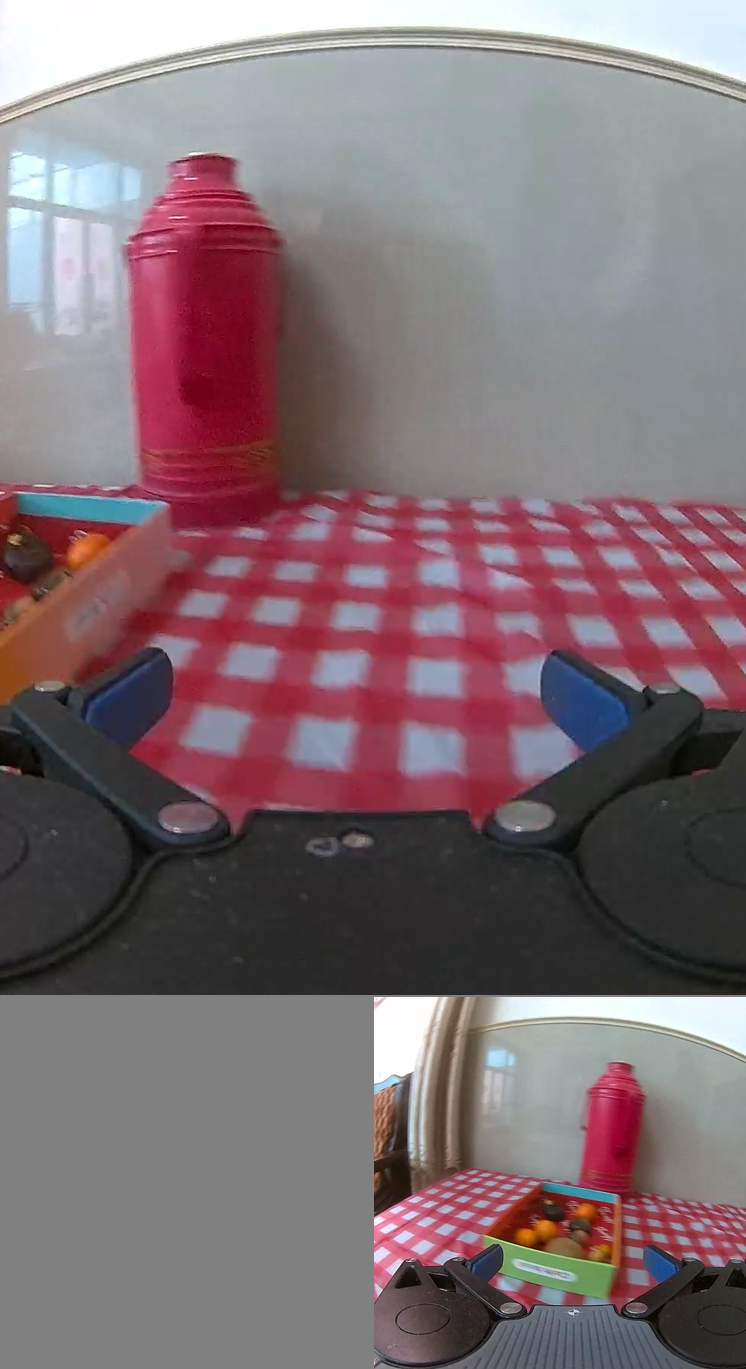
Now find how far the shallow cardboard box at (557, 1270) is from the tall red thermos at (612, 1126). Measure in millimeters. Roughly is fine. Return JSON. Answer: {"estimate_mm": 351}
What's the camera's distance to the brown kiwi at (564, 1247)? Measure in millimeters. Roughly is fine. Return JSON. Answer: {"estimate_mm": 267}
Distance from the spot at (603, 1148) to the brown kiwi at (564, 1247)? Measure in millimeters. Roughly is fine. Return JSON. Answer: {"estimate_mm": 293}
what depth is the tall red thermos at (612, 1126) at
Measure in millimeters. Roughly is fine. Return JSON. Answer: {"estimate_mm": 466}
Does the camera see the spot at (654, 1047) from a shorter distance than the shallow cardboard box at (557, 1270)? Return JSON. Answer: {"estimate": false}
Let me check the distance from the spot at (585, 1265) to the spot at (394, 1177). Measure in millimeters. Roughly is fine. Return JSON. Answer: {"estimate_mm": 791}
